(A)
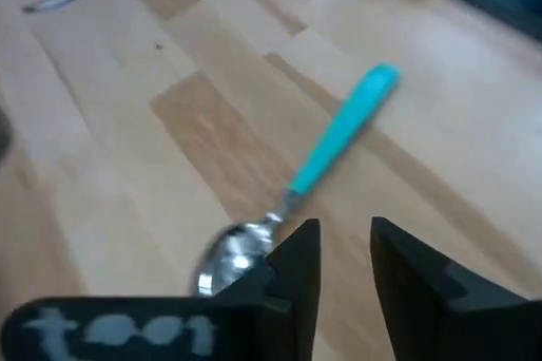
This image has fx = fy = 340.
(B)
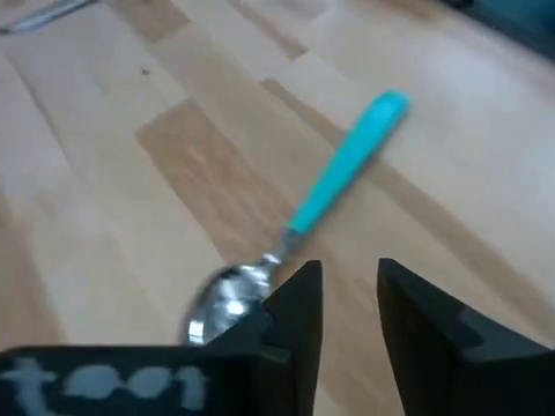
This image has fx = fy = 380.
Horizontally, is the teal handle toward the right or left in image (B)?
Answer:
Right
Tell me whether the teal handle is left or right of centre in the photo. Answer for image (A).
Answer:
Right
